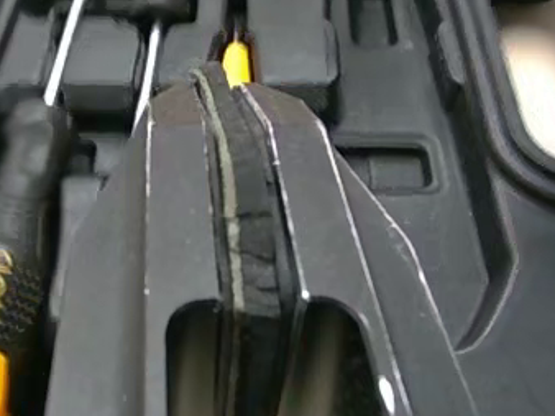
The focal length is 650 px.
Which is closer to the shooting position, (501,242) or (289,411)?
(289,411)

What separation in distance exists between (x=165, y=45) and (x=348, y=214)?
0.131 m

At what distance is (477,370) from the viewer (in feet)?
0.437

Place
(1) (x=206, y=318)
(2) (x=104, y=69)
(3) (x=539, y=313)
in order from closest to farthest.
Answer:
(1) (x=206, y=318) → (3) (x=539, y=313) → (2) (x=104, y=69)

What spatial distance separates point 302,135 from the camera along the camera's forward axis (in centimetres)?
7.4

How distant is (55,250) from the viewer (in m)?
0.149

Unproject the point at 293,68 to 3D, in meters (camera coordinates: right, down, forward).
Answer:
(0.004, -0.038, 0.176)

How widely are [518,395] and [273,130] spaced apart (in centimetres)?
8.6

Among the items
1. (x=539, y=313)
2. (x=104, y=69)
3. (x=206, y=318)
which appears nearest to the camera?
(x=206, y=318)

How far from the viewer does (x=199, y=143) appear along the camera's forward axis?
0.228 ft

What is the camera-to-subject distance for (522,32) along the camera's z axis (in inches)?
8.37

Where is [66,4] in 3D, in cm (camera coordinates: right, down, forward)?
(-7.2, -6.9, 20.9)

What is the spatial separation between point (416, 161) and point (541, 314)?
55 mm

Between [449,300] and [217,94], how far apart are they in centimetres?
9.4

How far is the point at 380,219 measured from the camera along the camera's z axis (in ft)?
0.227

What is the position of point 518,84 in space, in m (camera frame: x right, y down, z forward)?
(0.073, -0.038, 0.204)

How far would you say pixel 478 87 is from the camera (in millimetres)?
167

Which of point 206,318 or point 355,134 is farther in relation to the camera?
point 355,134

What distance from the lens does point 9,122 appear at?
6.43 inches

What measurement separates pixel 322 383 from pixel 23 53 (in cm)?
15.3

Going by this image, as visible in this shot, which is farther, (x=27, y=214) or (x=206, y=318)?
(x=27, y=214)

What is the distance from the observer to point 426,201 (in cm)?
16.8
